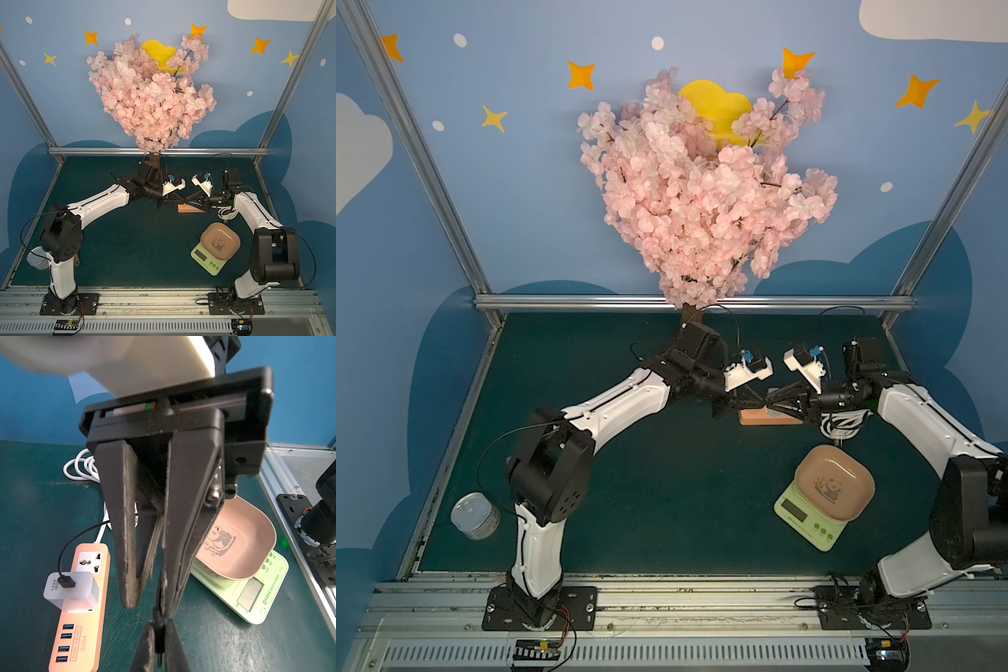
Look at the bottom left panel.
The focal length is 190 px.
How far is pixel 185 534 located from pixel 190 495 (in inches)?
0.66

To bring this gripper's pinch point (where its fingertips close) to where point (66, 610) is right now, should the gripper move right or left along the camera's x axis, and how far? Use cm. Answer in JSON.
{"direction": "left", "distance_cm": 12.1}

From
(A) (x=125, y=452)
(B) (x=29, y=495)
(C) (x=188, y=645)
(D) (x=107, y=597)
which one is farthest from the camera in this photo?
(B) (x=29, y=495)

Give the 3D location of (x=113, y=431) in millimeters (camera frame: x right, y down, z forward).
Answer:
(-29, -35, 99)

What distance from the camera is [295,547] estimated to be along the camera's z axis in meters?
0.360

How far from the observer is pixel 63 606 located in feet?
0.669

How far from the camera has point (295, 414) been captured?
53.5 centimetres

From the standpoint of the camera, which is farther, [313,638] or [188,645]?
[313,638]

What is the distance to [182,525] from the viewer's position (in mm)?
86

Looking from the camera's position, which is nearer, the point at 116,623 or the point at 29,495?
the point at 116,623

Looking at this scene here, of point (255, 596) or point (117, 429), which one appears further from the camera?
point (255, 596)

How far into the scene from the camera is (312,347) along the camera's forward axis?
0.434m

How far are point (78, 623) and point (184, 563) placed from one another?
196 millimetres

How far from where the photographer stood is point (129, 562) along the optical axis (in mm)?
90

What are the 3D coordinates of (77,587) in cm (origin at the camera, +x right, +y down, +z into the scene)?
(-9.9, 8.6, 19.5)

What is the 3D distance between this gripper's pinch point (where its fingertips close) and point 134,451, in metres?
0.084

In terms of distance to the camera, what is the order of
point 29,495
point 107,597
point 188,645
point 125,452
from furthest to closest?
point 29,495, point 107,597, point 188,645, point 125,452

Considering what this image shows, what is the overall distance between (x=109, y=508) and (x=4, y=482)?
0.420 metres

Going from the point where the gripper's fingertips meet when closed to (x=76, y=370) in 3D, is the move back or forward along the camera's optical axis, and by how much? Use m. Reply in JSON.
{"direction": "back", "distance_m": 0.025}

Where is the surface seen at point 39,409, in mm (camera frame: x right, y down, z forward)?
(-311, -212, 453)

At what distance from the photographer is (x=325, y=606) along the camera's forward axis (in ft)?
0.963

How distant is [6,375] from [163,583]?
0.552 m

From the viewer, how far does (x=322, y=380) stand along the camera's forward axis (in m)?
0.483

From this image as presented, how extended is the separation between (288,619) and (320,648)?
48 millimetres

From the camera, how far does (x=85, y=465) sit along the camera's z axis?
40.7 centimetres

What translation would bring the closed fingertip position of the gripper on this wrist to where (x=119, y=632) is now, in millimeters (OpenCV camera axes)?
(-61, 104, 148)

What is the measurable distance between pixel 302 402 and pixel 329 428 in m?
0.135
